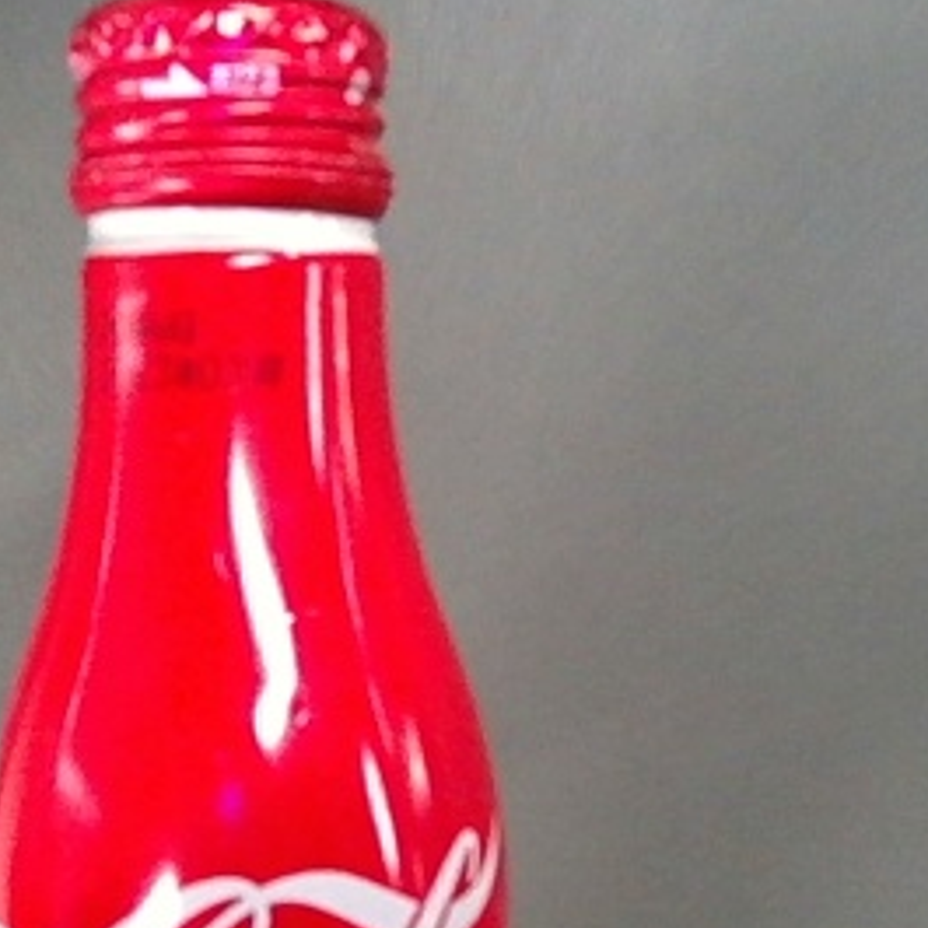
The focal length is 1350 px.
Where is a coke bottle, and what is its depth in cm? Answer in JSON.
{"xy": [246, 873], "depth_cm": 10.6}
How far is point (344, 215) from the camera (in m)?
0.110
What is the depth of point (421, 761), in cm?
11.2
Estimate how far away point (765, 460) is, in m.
0.275
